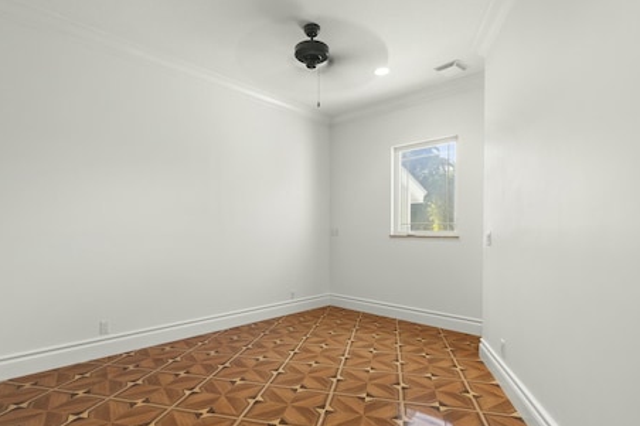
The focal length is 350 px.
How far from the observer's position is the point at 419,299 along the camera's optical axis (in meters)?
4.57

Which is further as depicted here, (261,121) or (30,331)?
(261,121)

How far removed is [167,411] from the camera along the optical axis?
86.1 inches

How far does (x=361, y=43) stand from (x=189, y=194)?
2.36 metres

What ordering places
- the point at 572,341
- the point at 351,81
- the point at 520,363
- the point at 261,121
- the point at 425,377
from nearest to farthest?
the point at 572,341 → the point at 520,363 → the point at 425,377 → the point at 351,81 → the point at 261,121

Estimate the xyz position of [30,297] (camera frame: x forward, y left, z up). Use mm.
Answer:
(2762, 2384, -703)

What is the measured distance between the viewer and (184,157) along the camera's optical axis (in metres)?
3.89

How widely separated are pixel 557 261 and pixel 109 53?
396 centimetres

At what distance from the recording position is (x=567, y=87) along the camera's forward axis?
184 cm

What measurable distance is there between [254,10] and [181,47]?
3.27ft

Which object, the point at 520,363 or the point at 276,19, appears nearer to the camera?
the point at 520,363

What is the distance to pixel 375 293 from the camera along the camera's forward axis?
504cm

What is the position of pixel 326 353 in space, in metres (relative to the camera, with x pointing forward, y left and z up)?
(3.37, -0.05, -1.39)

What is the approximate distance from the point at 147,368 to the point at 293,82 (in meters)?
3.36

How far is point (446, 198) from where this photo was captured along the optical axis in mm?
4545

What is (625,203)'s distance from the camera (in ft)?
4.40

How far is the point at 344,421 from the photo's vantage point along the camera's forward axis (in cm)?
212

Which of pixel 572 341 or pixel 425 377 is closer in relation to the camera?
pixel 572 341

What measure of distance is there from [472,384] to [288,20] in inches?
131

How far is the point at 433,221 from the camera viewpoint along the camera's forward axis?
183 inches

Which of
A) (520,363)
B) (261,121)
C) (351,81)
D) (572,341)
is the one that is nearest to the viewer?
(572,341)

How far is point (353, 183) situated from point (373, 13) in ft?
8.77

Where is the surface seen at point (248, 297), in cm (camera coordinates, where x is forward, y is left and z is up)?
(445, 94, -111)
